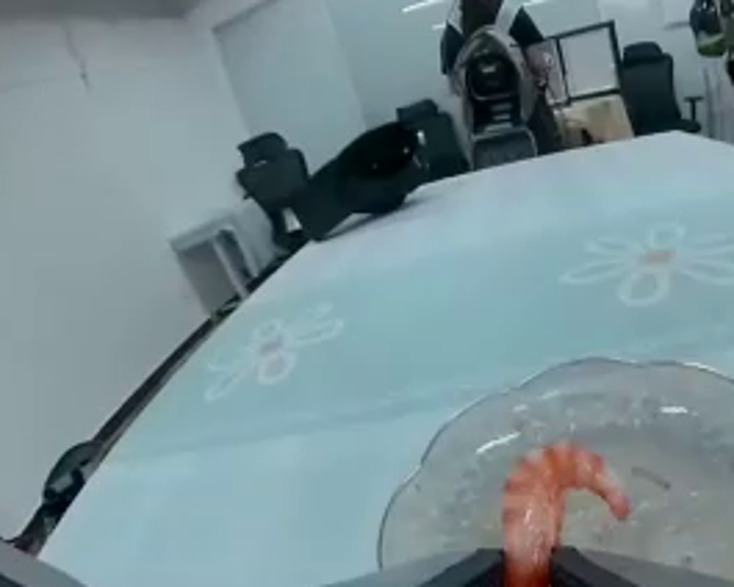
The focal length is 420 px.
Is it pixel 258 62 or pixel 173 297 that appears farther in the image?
pixel 258 62

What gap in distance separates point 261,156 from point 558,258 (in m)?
2.750

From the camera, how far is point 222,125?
12.822ft

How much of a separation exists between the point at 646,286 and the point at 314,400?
0.841 ft

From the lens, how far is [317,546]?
0.610 ft

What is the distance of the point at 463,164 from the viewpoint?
3.192m

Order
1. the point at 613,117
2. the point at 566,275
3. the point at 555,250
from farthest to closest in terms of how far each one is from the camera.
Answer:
the point at 613,117
the point at 555,250
the point at 566,275

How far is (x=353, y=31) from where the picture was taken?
10.856 feet

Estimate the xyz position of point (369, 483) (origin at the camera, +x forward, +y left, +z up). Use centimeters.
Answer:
(20.9, 0.3, -9.6)

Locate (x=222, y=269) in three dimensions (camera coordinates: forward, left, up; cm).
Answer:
(368.6, 119.3, 20.0)

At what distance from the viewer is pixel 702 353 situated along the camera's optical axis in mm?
170

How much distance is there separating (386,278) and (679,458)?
0.384 meters

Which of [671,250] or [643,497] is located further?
[671,250]

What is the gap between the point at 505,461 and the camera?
16.5cm

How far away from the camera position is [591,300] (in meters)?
0.268

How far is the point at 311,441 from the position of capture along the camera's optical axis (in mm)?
266

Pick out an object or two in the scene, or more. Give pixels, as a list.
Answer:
- curled orange shrimp (535, 505)

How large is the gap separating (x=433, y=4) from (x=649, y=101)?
1.821 meters
